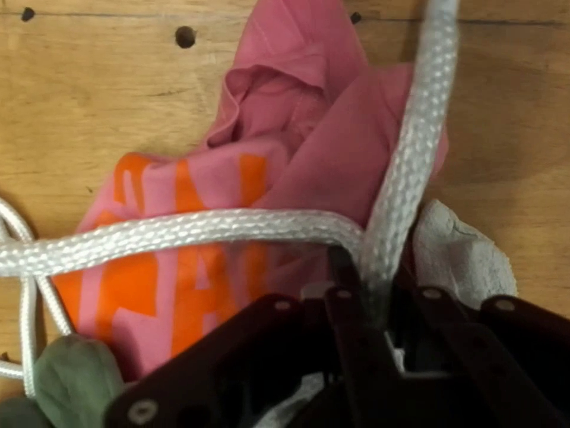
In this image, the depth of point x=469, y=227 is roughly 19 cm.
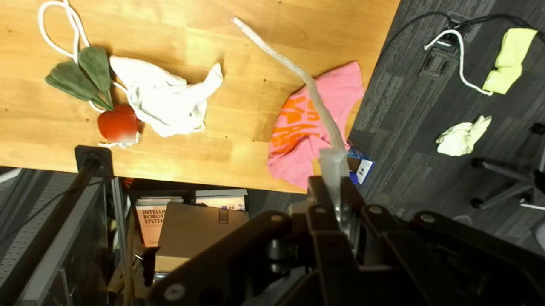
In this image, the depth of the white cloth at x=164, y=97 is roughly 60 cm.
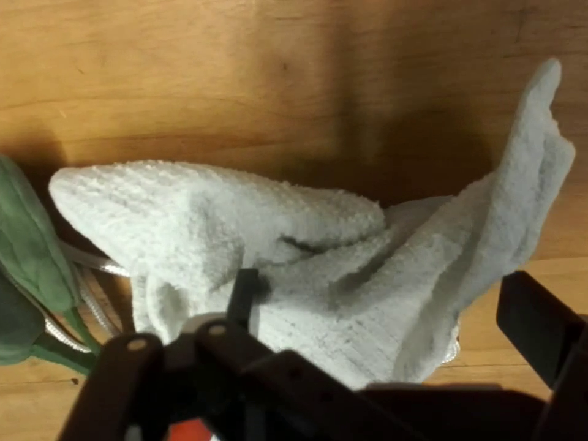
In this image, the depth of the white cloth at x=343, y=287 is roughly 17 cm.
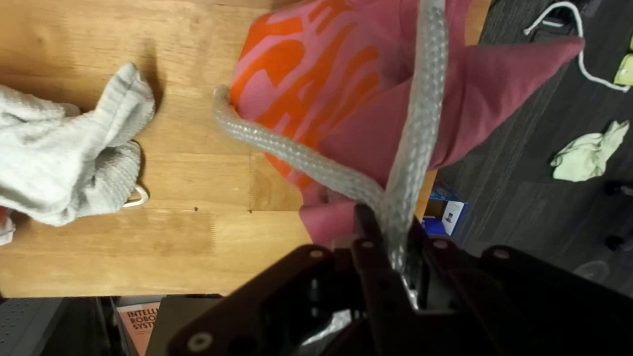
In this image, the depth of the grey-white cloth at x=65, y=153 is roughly 31 cm.
